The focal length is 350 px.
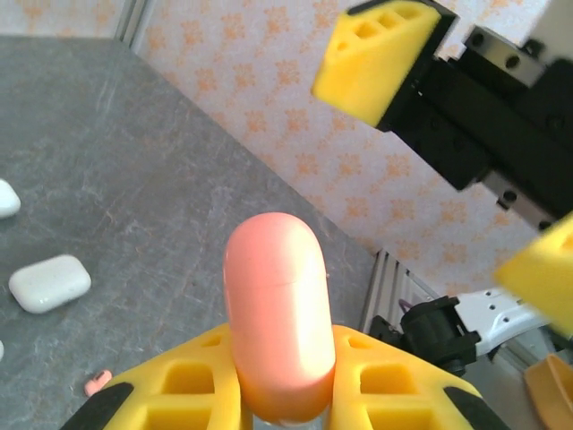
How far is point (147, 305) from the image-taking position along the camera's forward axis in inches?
14.63

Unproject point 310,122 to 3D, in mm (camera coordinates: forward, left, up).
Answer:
(714, -57, 189)

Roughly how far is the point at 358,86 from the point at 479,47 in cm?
6.6

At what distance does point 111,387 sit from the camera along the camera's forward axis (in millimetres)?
62

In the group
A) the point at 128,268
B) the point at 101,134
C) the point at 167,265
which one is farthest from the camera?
the point at 101,134

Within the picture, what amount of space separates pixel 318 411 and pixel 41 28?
771mm

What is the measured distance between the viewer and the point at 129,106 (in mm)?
592

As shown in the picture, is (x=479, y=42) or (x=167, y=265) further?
(x=167, y=265)

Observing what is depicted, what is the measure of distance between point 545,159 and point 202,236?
1.334 ft

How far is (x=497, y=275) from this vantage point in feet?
0.31

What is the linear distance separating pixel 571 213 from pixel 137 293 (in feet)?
1.21

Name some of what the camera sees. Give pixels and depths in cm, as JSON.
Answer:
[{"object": "shut case", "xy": [277, 305], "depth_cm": 6.3}]

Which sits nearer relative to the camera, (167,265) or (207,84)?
(167,265)

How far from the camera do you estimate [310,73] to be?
676 millimetres

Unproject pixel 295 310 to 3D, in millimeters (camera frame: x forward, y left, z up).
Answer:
(63, -2, -17)

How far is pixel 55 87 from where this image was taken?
1.696ft

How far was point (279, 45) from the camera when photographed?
2.214 feet

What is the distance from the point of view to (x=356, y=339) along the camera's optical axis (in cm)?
7.9
